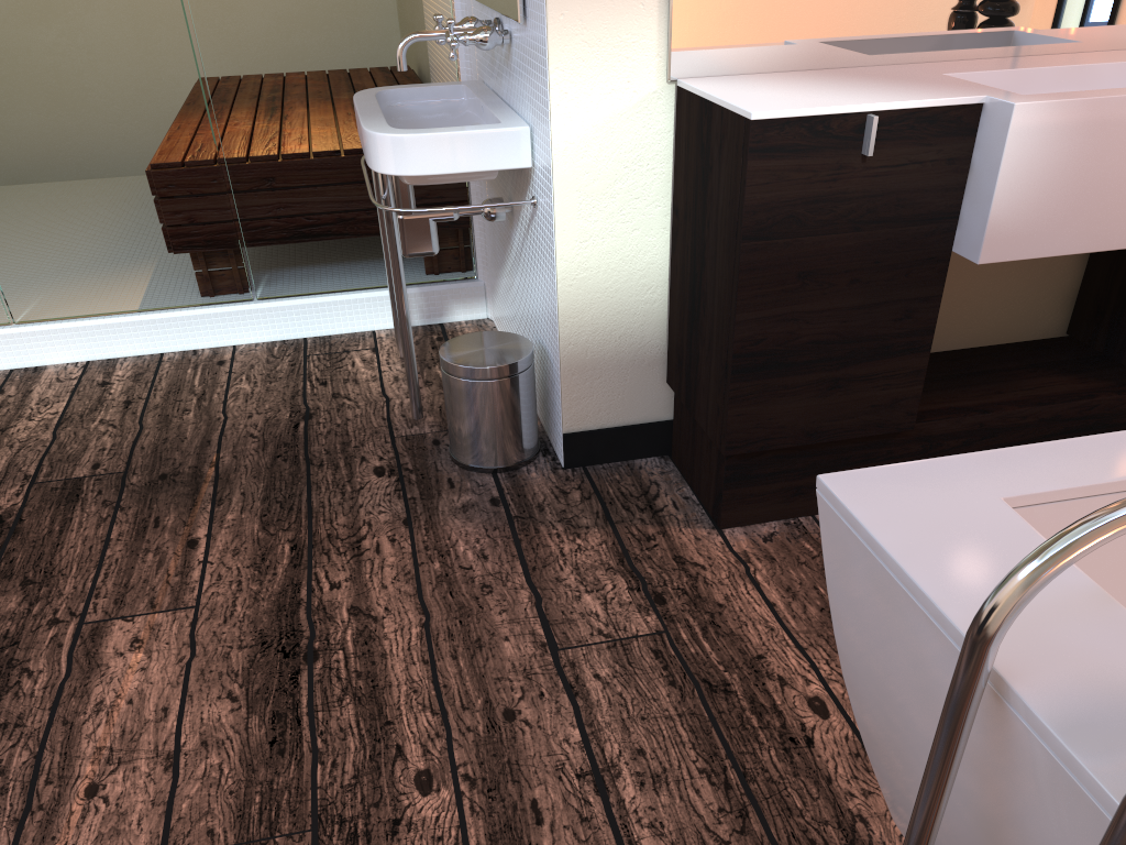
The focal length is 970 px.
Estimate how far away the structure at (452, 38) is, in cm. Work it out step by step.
Edges: (396, 54), (509, 31)
Physical span ≈ 25.4 cm
Apparent span = √((509 - 396)² + (54 - 31)²) = 115 px
Distance = focal length · physical span / apparent span = 970 · 25.4 / 115 = 214.2 cm
